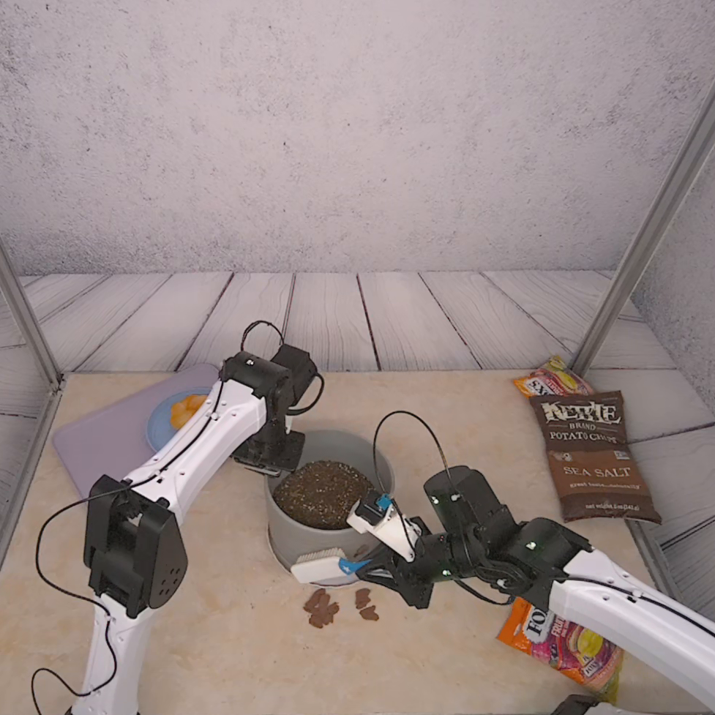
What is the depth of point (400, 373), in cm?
125.8
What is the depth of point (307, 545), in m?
0.802
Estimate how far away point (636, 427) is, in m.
1.086
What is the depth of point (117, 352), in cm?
122.6
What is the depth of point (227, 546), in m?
0.979
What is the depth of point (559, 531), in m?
0.566
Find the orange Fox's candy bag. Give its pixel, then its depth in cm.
(555, 380), 117.7 cm
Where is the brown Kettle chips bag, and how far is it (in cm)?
(593, 472), 103.4 cm
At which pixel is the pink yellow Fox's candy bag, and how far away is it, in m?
(579, 654), 0.817 m
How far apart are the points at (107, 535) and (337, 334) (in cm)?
76.3
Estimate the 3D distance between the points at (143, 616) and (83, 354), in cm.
80.0
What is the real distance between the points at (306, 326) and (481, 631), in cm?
66.4
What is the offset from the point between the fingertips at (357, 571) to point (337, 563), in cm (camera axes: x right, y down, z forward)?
-2.6, -0.6, 2.0
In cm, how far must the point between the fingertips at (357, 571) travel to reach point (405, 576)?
10.8
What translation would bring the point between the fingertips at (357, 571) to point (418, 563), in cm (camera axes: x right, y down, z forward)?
6.2, -3.6, -8.9
